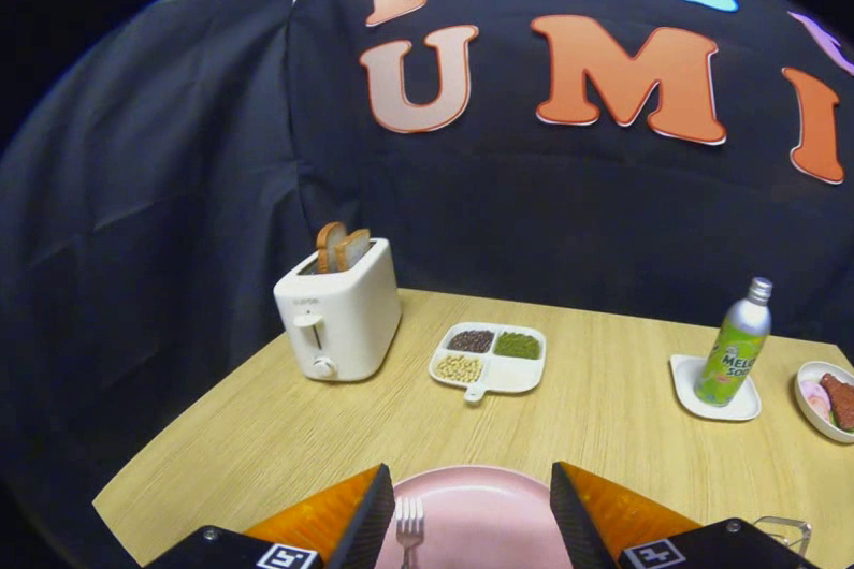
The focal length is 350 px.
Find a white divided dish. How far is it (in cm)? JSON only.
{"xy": [490, 356], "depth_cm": 50.9}
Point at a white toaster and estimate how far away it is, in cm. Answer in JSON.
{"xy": [339, 316], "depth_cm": 40.2}
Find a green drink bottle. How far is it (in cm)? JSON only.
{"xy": [735, 348], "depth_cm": 33.1}
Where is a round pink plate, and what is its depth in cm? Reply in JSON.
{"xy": [490, 560], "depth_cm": 23.5}
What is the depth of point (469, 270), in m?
0.795
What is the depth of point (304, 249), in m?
0.842
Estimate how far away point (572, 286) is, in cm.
71.0
